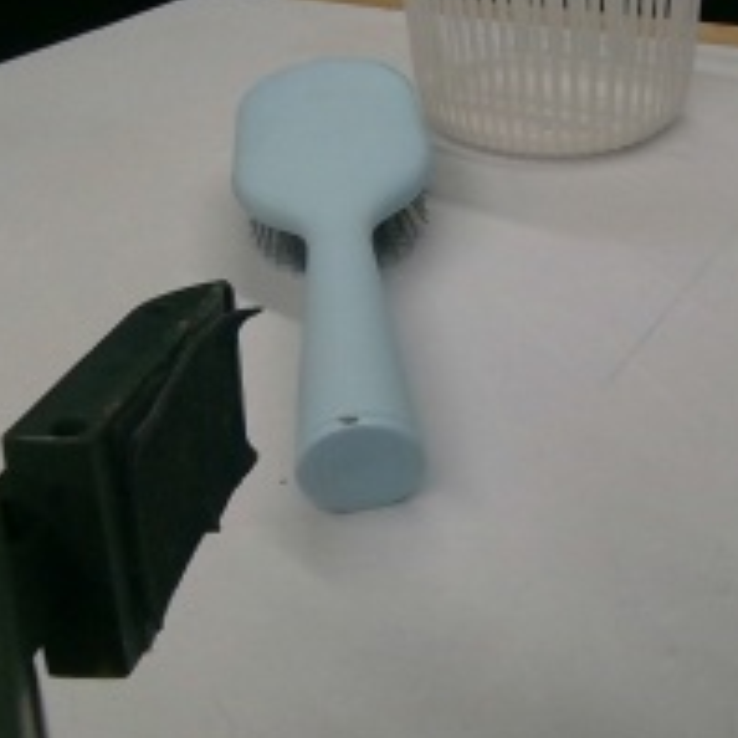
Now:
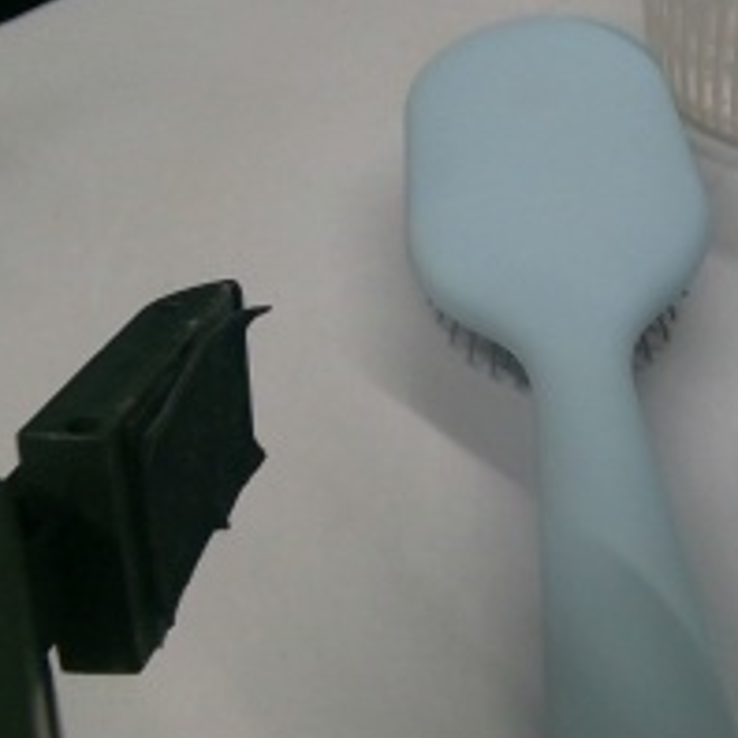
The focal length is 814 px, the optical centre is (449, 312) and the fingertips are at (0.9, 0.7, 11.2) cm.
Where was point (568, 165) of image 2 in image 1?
[342, 131]
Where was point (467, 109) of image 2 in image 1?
[280, 107]
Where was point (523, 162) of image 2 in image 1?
[313, 131]
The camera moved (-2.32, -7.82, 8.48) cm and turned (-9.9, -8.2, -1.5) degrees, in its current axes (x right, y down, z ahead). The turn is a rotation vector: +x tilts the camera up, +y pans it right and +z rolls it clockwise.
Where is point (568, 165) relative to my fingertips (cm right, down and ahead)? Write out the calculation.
Match in image 1: (342, 131)
Lens distortion: small
Without the rotation = (342, 131) rotated by (9.9, 8.2, 1.5) degrees = (464, -23)
Shift in y = -23 − 165 = -188 px
Pixels from centre = -23 − 312 = -335 px
Depth = (focal length × move down − pixels from centre × move ahead) / shift = (814 × (-7.82) − (-335) × 8.48) / (-188) = (-6365.48 − (-2840.8)) / (-188) = -3524.68 / (-188) = 18.7 cm
Right of the camera = (x − centre x) × depth / focal length = (568 − 449) × 18.7 / 814 = 2.7 cm
Down from the camera = (y − centre y) × depth / focal length = (165 − 312) × 18.7 / 814 = -3.4 cm
Offset = (right, down, depth) − fingertips = (2.7, -3.4, 18.7) − (0.9, 0.7, 11.2) = (1.8, -4.1, 7.5) cm
Between the fingers? no
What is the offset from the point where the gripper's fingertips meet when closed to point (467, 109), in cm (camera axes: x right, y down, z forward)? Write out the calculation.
Match in image 1: (280, 107)
Lens distortion: small
Without the rotation = (280, 107) rotated by (9.9, 8.2, 1.5) degrees = (400, -49)
Shift in y = -49 − 109 = -158 px
Pixels from centre = -49 − 312 = -361 px
Depth = (focal length × move down − pixels from centre × move ahead) / shift = (814 × (-7.82) − (-361) × 8.48) / (-158) = (-6365.48 − (-3061.28)) / (-158) = -3304.2 / (-158) = 20.9 cm
Right of the camera = (x − centre x) × depth / focal length = (467 − 449) × 20.9 / 814 = 0.5 cm
Down from the camera = (y − centre y) × depth / focal length = (109 − 312) × 20.9 / 814 = -5.2 cm
Offset = (right, down, depth) − fingertips = (0.5, -5.2, 20.9) − (0.9, 0.7, 11.2) = (-0.4, -5.9, 9.7) cm
Between the fingers? no
